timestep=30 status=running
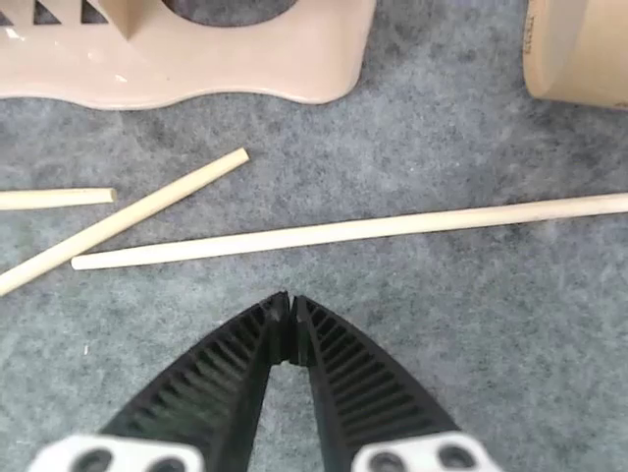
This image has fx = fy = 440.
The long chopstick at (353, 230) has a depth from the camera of 13.7 centimeters.
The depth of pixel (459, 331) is 13.8 centimeters.
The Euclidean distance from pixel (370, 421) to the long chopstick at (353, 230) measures 6.4 centimeters.
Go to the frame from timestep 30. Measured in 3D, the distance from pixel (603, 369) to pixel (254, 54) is 14.9 centimeters.
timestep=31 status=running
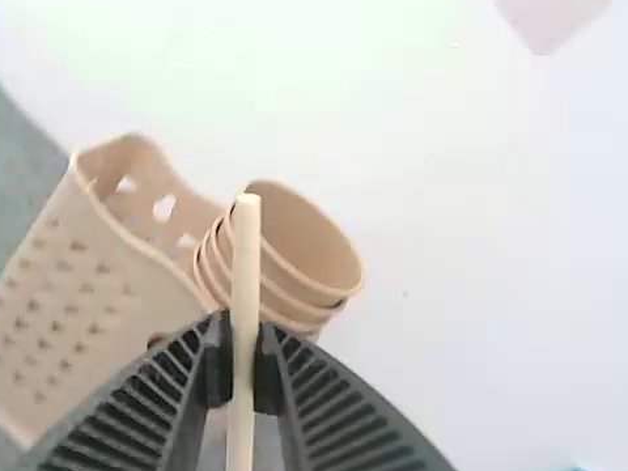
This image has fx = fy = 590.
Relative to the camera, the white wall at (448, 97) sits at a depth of 46.3 centimeters.
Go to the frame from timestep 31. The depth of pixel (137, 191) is 35.0 centimeters.
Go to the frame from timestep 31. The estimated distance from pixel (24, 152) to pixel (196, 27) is 16.9 centimeters.
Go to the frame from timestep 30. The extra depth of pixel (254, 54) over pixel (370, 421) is 6.3 centimeters.
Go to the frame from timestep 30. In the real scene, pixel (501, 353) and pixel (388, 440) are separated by 7.2 centimeters, point to point.
